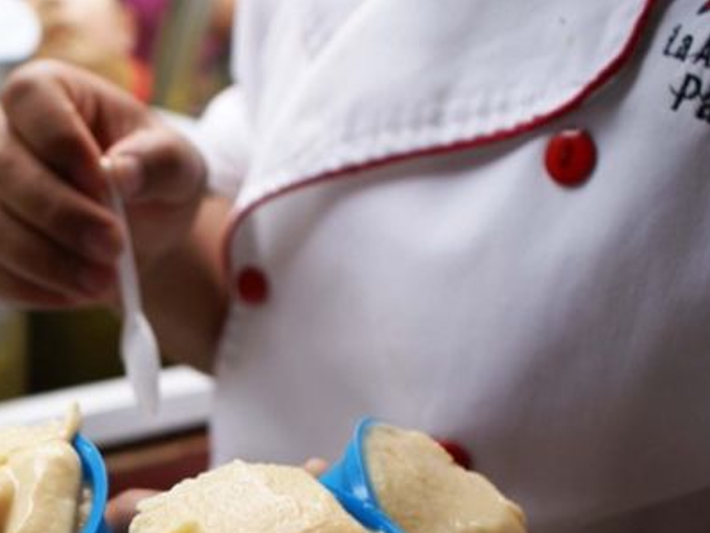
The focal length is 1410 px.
Q1. How far does the camera sit from the white plastic spoon @ (134,316)? (Unit: centimeters) No need to be exact.
A1. About 42 cm

